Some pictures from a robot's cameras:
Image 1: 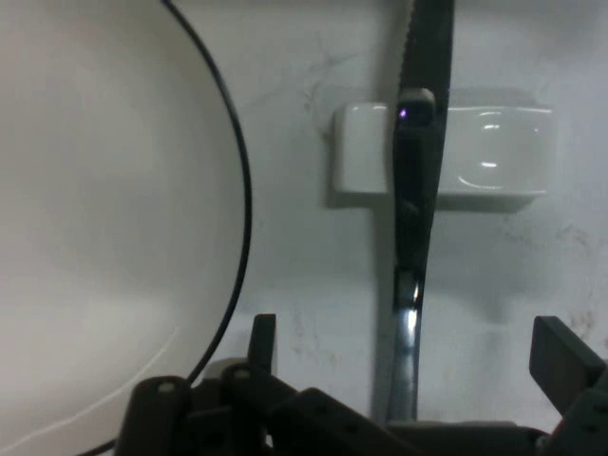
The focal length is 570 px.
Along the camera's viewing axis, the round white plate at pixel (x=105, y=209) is 8.2 in out.
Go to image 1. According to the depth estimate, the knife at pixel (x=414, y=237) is 7.9 in from the camera.
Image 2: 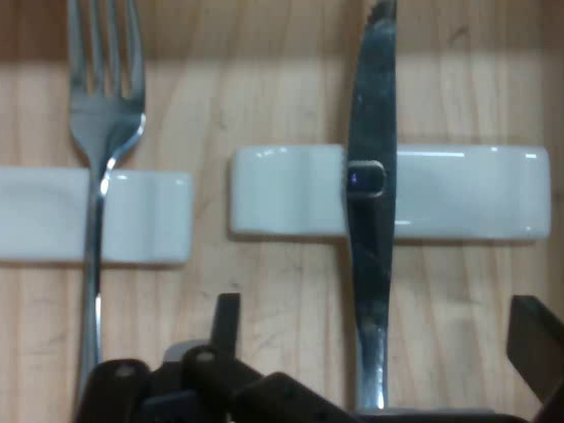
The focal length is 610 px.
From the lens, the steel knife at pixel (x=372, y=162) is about 9.0 in away.
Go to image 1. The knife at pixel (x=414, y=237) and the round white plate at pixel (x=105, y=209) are 4.4 in apart.
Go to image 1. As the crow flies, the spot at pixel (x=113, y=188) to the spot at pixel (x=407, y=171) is 4.1 in.
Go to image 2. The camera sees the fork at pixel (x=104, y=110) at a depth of 9.1 in.
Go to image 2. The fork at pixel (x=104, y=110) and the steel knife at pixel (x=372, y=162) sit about 4.0 in from each other.
